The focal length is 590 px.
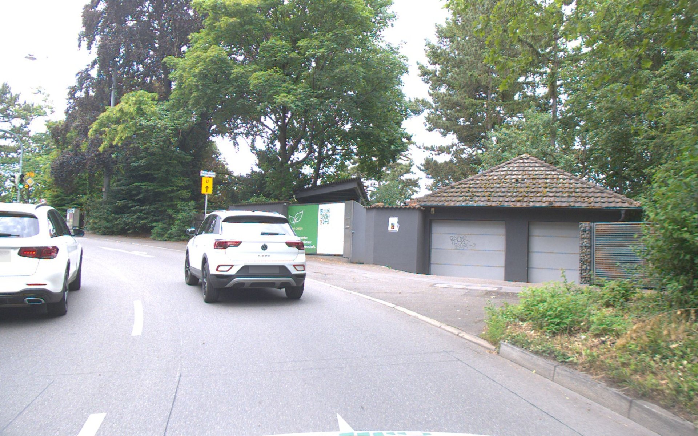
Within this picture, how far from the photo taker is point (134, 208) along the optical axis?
30526 millimetres

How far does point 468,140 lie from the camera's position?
1309 inches

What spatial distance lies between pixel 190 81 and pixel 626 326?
62.5 feet

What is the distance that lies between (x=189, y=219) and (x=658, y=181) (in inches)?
996

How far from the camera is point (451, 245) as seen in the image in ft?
66.1

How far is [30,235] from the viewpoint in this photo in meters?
7.75

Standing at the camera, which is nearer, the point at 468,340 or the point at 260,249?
the point at 468,340

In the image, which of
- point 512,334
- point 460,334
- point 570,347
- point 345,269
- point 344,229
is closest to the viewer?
point 570,347

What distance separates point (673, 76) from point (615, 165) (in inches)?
148

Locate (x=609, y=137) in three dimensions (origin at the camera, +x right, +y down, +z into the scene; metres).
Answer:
(9.54, -2.73, 21.97)

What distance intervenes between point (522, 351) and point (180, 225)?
85.0ft

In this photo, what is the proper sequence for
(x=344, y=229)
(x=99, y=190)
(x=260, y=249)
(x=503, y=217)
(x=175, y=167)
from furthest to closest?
(x=99, y=190), (x=175, y=167), (x=344, y=229), (x=503, y=217), (x=260, y=249)

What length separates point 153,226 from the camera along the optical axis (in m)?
30.5

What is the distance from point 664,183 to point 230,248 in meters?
6.21

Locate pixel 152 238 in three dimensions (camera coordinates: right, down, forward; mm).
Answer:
(-10344, 1174, 30009)

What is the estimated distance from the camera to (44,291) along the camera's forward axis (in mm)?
7696

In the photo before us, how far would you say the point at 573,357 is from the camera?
5580 millimetres

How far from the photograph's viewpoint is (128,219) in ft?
103

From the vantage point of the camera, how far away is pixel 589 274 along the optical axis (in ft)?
52.1

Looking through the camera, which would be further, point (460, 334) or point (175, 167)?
point (175, 167)

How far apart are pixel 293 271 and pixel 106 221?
85.0 ft

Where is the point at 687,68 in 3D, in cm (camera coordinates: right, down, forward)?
(1193, -498, 2105)

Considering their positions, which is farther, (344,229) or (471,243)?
(344,229)
